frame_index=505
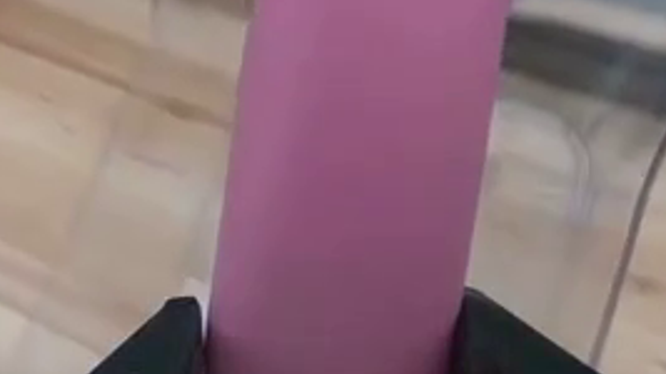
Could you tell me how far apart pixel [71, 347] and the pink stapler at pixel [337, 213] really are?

279 millimetres

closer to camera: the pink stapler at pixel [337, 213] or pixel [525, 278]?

the pink stapler at pixel [337, 213]

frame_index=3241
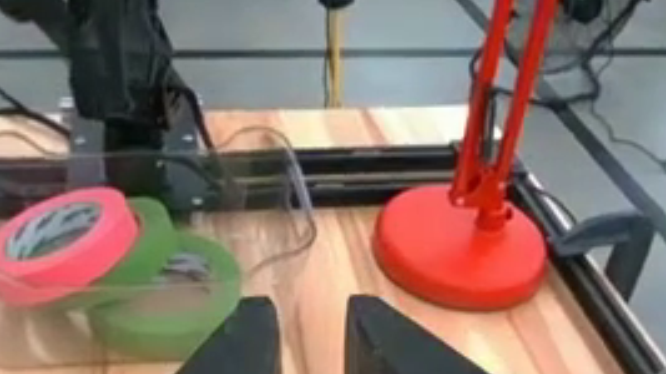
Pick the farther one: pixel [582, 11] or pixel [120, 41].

pixel [582, 11]

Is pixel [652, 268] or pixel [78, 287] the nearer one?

pixel [78, 287]

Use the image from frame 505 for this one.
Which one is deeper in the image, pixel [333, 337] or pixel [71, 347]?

pixel [71, 347]

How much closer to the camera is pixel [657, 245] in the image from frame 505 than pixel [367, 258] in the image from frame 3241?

399 millimetres

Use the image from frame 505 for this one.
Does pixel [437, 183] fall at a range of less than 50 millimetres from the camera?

no

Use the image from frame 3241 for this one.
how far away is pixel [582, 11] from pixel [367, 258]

2327 millimetres

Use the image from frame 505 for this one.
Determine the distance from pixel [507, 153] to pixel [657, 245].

65 millimetres

